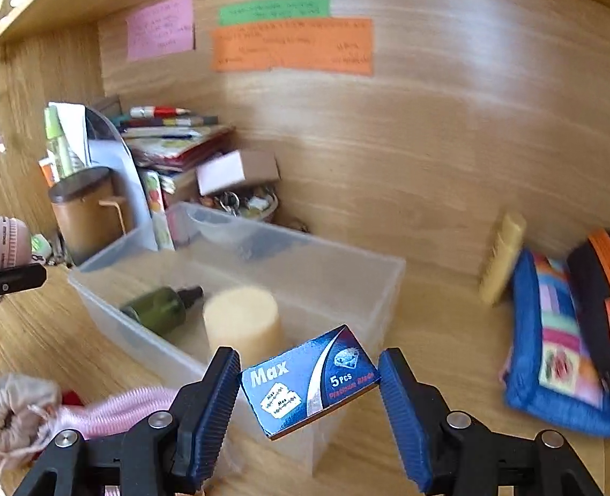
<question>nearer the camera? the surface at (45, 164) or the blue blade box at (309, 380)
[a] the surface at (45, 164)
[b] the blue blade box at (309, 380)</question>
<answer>[b] the blue blade box at (309, 380)</answer>
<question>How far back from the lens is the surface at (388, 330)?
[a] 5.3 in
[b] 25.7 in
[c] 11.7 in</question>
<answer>[c] 11.7 in</answer>
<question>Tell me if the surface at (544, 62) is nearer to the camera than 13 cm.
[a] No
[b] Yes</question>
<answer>[a] No</answer>
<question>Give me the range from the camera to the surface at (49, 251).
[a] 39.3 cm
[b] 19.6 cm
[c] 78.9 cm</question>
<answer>[a] 39.3 cm</answer>
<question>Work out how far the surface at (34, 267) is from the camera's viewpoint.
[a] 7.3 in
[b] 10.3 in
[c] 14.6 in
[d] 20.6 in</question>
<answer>[a] 7.3 in</answer>
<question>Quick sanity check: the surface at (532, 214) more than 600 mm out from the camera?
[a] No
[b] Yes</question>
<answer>[a] No</answer>
